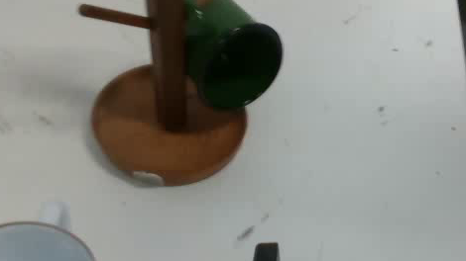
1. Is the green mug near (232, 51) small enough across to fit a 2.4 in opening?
no
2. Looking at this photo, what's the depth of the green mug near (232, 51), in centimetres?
approx. 55.3 cm
